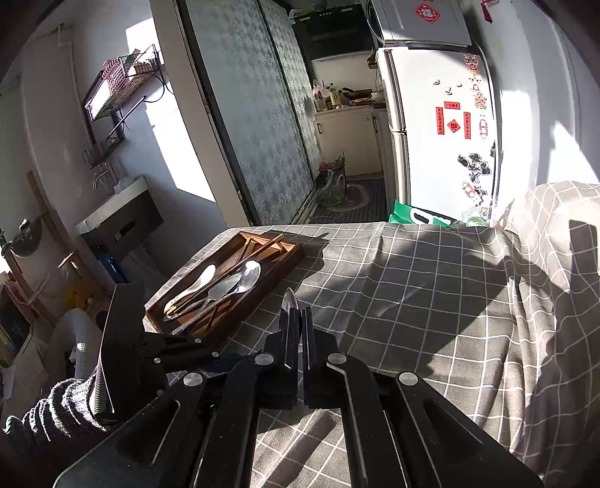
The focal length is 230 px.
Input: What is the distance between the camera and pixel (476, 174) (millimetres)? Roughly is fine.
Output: 629 mm
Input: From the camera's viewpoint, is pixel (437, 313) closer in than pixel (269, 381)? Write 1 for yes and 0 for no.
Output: 0
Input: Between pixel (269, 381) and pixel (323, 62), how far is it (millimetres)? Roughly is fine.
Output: 2731 mm
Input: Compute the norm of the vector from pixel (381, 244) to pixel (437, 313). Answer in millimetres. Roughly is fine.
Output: 161 mm
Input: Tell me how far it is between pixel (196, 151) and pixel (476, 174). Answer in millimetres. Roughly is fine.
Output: 1022 mm
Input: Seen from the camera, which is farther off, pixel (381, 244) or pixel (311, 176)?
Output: pixel (311, 176)
